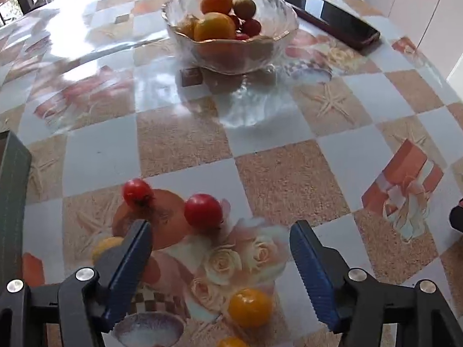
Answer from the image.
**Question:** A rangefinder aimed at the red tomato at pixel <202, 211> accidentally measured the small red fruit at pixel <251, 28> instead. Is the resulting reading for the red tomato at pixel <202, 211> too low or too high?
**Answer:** too high

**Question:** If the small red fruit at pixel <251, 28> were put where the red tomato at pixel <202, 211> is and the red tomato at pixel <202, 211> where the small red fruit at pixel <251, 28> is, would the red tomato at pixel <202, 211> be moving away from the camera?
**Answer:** yes

